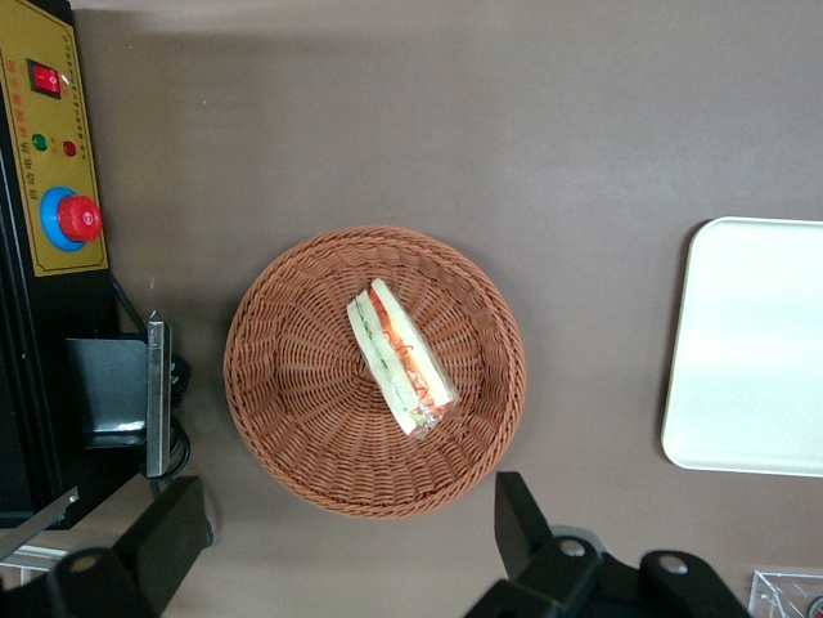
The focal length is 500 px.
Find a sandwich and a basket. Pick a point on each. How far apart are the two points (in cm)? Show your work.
Sandwich: pixel (401, 358), depth ~ 45.6 cm
Basket: pixel (297, 388), depth ~ 52.6 cm
Gap across the image ~ 11.8 cm
Depth gap = 52.6 - 45.6 = 7.0 cm
Straight-line distance = sqrt(gap across the image**2 + depth gap**2) = sqrt(11.8**2 + 7.0**2) = 13.7 cm
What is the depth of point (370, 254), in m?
0.483
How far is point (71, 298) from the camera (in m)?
0.454
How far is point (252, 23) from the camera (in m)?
0.485
